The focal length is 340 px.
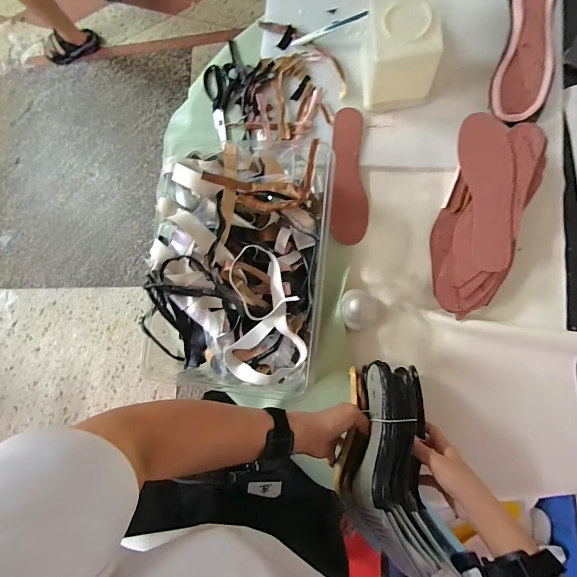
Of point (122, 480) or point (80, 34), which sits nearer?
point (122, 480)

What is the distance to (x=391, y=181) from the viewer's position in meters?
0.584

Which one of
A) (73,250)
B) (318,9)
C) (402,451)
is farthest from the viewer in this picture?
(73,250)

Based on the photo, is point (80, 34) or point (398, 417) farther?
point (80, 34)

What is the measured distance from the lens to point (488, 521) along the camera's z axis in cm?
38.0

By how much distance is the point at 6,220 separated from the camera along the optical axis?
4.714 feet

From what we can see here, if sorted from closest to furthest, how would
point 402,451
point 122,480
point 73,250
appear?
point 122,480 → point 402,451 → point 73,250

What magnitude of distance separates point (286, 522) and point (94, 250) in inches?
51.69

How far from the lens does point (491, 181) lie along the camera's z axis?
1.660 feet

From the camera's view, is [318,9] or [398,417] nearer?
[398,417]

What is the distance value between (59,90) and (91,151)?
34.3 cm

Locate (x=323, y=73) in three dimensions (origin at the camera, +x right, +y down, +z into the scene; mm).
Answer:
(64, -391, 611)

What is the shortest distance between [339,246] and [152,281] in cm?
30.9

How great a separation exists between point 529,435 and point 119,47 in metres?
1.961

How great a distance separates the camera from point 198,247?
1.681 feet

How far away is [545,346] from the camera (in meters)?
0.519

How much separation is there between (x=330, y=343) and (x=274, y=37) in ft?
1.918

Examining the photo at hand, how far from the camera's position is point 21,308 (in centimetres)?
139.0

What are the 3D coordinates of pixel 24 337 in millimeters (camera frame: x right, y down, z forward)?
(-1082, 201, 1375)

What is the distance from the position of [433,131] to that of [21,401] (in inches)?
66.24

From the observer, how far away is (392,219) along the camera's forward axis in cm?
57.7

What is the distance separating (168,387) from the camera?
130.1 centimetres

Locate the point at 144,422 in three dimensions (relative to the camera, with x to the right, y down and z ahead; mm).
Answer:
(-127, 118, 298)
